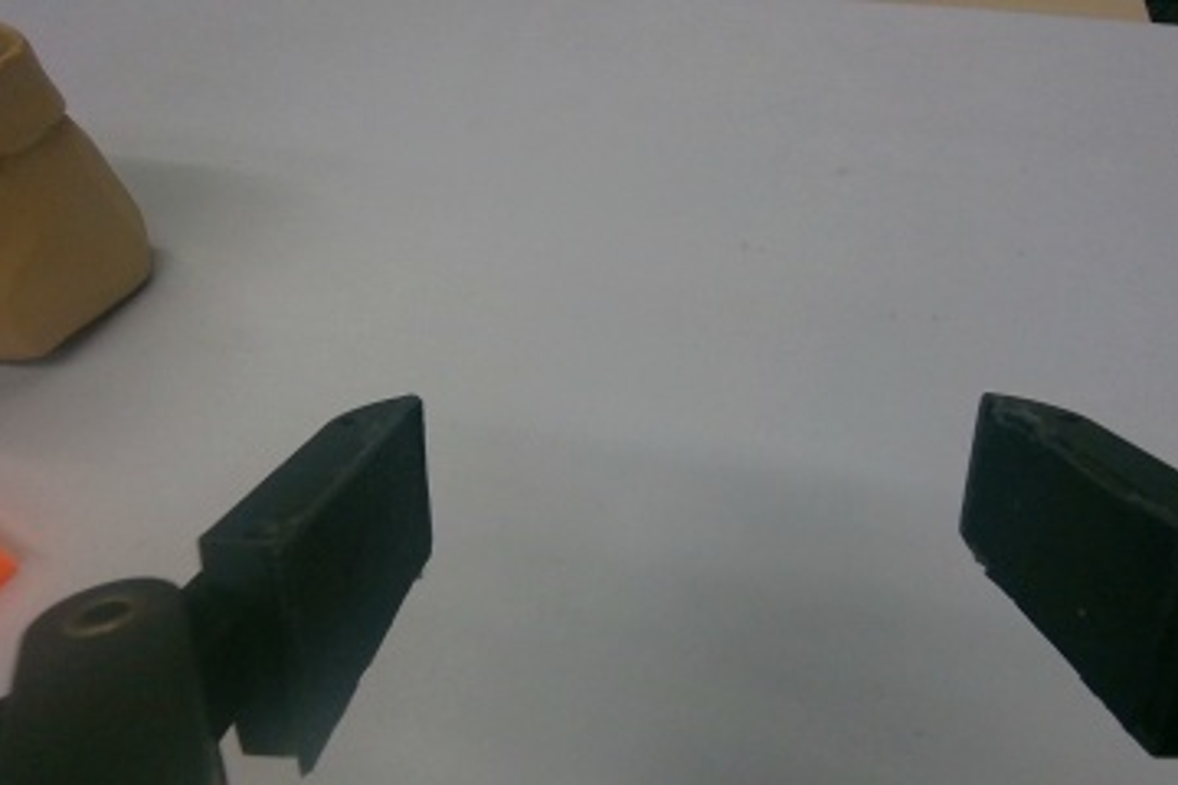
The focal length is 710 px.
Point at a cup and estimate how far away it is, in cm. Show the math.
Location: (17, 230)
Edge pixels: (45, 70), (45, 354)
Size in the image = 354 - 70 = 284 px
Actual size: about 8.2 cm
Distance from the camera = focal length * actual size / size in the image = 710 * 8.2 / 284 = 20.5 cm
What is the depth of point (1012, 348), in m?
0.200
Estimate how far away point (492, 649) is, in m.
0.161
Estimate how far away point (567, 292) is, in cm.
22.5
